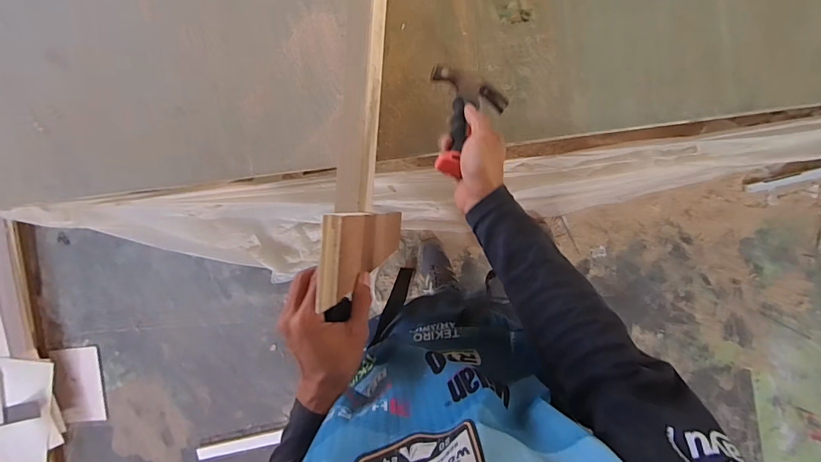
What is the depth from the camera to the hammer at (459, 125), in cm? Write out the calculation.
Opposite edges: (458, 69), (458, 179)
Actual size across the line of sight ≈ 13.7 cm
Apparent size = 179 − 69 = 110 px
Focal length ≈ 420 px
Depth = focal length × actual size ÷ apparent size = 420 × 13.7 ÷ 110 = 52.3 cm
